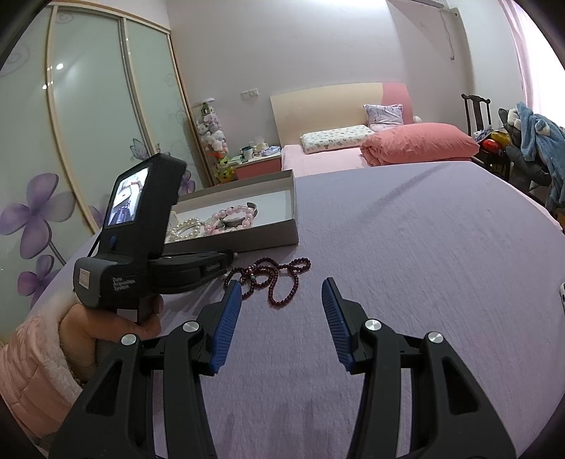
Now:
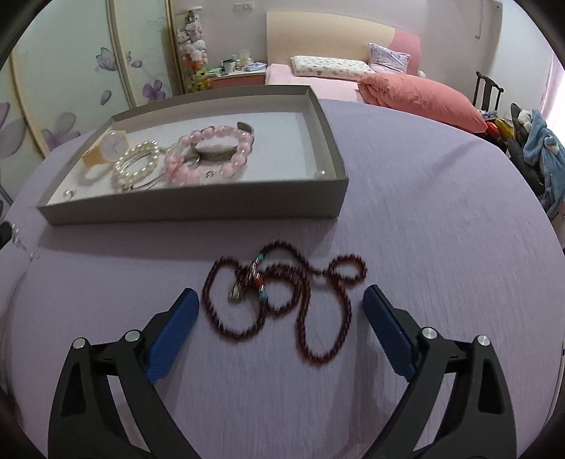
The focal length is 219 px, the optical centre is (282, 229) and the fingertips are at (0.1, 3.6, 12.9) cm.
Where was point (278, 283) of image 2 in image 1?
[262, 274]
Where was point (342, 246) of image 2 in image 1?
[299, 255]
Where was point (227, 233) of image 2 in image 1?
[239, 258]
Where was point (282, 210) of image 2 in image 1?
[266, 243]
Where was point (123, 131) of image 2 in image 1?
[174, 212]
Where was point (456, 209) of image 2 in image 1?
[392, 223]
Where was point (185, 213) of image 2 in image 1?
[216, 250]
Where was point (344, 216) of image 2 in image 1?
[303, 243]
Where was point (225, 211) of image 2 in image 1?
[237, 247]
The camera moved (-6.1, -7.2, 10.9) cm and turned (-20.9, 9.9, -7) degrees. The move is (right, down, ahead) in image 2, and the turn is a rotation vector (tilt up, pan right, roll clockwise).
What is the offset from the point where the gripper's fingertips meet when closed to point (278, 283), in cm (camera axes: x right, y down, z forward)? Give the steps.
In image 1: (262, 274)
Lens distortion: small
Without the rotation = (262, 274) rotated by (20.9, -9.9, 7) degrees = (222, 188)
Disparity in y = 188 - 283 = -95 px
Pixels from centre = 188 - 229 = -41 px
Depth = (focal length · move down - pixels from centre · move ahead) / disparity = (219 · (-7.2) - (-41) · 10.9) / (-95) = (-1576.8 - (-446.9)) / (-95) = -1129.9 / (-95) = 11.9 cm
Right of the camera = (x - centre x) · depth / focal length = (278 - 282) · 11.9 / 219 = -0.2 cm
Down from the camera = (y - centre y) · depth / focal length = (283 - 229) · 11.9 / 219 = 2.9 cm
From the fingertips = (right, down, depth) - fingertips = (-0.2, 2.9, 11.9) - (0.1, 3.6, 12.9) = (-0.3, -0.7, -1.0) cm
Is that point where the fingertips would close? yes
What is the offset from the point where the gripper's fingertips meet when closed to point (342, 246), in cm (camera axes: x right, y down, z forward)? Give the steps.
In image 1: (299, 255)
Lens distortion: small
Without the rotation = (299, 255) rotated by (20.9, -9.9, 7) degrees = (262, 173)
Disparity in x = 262 - 342 = -80 px
Pixels from centre = 262 - 282 = -20 px
Depth = (focal length · move right - pixels from centre · move ahead) / disparity = (219 · (-6.1) - (-20) · 10.9) / (-80) = (-1335.9 - (-218)) / (-80) = -1117.9 / (-80) = 14.0 cm
Right of the camera ≈ 4.0 cm
Down from the camera ≈ 1.1 cm
From the fingertips = (right, down, depth) - fingertips = (4.0, 1.1, 14.0) - (0.1, 3.6, 12.9) = (3.9, -2.5, 1.1) cm
Is that point where the fingertips would close? no
